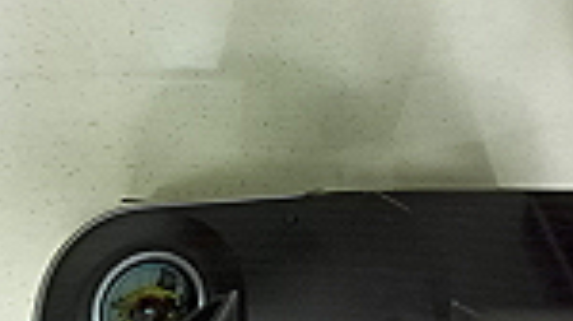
depth from camera for the spot at pixel (242,66)
I need it in centimeters.
It's 54.9cm away.
How far off is the spot at pixel (158,292) from whoever took this picture in centimeters?
Looks like 16.9cm.
In this image, which is closer: the spot at pixel (166,128) or the spot at pixel (177,215)?
That's the spot at pixel (177,215).
The spot at pixel (349,288) — depth in centimeters?
It's roughly 21.4cm from the lens.
